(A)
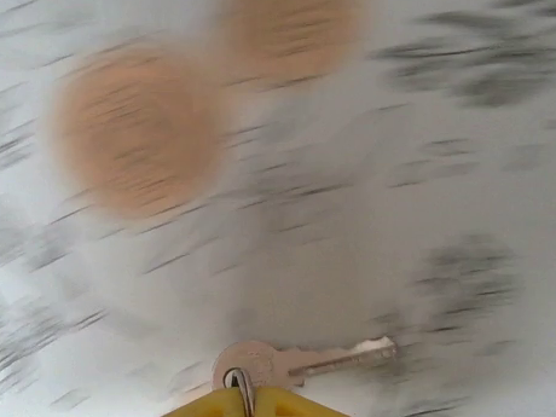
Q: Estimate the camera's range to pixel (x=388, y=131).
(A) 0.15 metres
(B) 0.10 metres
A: (B) 0.10 metres
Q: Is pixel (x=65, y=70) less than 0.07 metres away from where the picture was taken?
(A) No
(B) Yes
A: (A) No
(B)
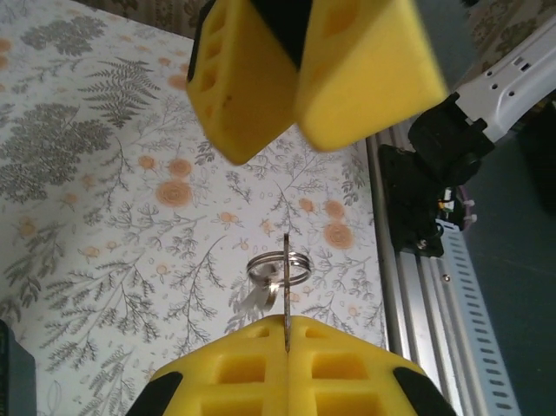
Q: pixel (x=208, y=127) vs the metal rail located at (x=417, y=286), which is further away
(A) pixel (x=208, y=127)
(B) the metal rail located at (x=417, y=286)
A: (B) the metal rail located at (x=417, y=286)
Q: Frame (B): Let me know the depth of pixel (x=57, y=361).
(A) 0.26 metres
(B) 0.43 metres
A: (A) 0.26 metres
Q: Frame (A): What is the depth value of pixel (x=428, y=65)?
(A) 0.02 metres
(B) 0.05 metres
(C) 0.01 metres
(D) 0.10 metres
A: (D) 0.10 metres
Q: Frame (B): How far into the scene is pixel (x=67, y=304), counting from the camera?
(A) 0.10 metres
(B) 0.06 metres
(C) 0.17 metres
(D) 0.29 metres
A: (D) 0.29 metres
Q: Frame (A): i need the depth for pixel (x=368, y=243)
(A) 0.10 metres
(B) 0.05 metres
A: (A) 0.10 metres
